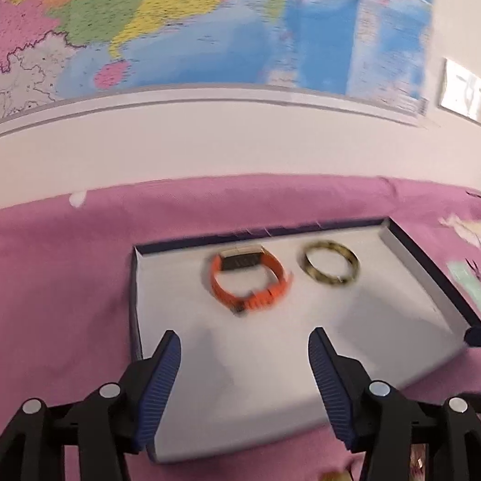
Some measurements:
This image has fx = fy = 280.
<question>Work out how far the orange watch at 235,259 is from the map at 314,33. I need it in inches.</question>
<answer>roughly 10.8 inches</answer>
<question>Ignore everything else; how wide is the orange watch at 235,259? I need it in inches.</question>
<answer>roughly 2.7 inches</answer>
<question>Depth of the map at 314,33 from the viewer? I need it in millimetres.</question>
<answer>roughly 235 millimetres</answer>
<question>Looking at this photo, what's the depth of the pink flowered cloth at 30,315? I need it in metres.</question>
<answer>roughly 0.210 metres</answer>
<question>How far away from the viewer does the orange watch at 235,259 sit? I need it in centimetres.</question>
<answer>roughly 26.1 centimetres</answer>
